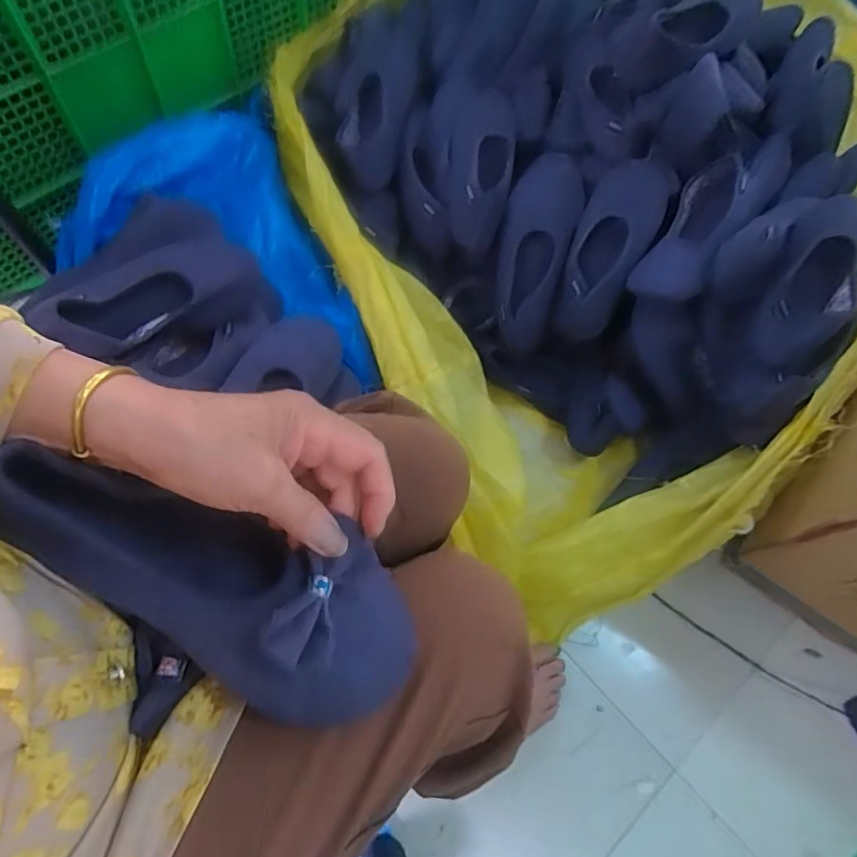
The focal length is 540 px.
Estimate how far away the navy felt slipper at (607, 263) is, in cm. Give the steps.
Opposite edges: (652, 161), (563, 338)
True size across the line of sight ≈ 28.6 cm
Size in pixels = sqrt((652 - 563)^2 + (338 - 161)^2) = 198 px
Distance from the camera = focal length * true size / size in pixels = 540 * 28.6 / 198 = 78.0 cm
